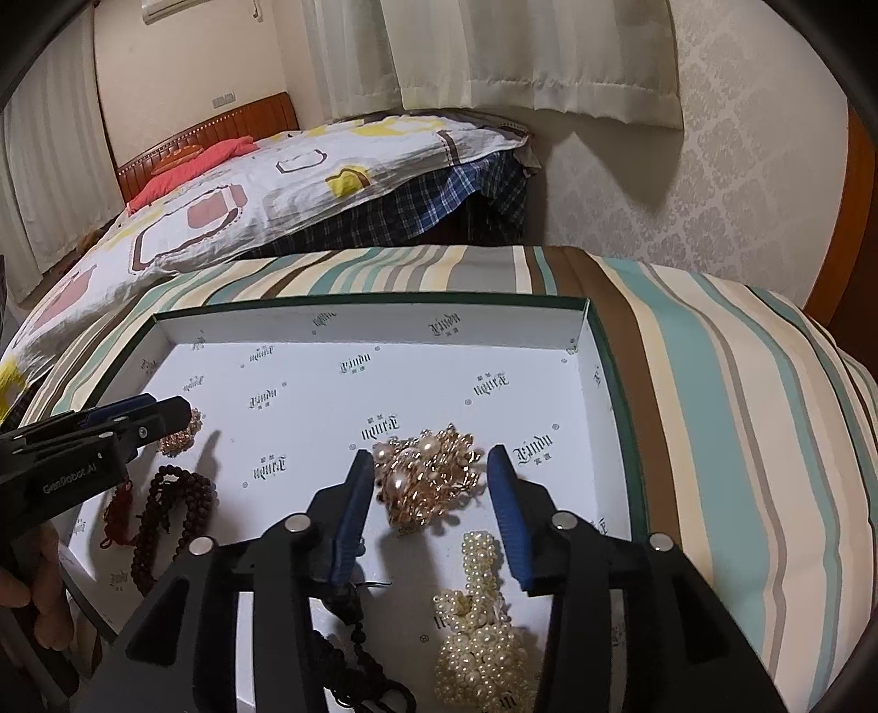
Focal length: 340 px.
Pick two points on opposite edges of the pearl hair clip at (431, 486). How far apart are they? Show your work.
True size ≈ 3.5 cm
Edges: (420, 434), (439, 517)
Size in the image = √((439 - 420)² + (517 - 434)²) = 85 px
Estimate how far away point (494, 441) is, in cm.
14.8
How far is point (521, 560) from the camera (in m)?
0.066
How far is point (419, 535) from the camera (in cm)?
12.2
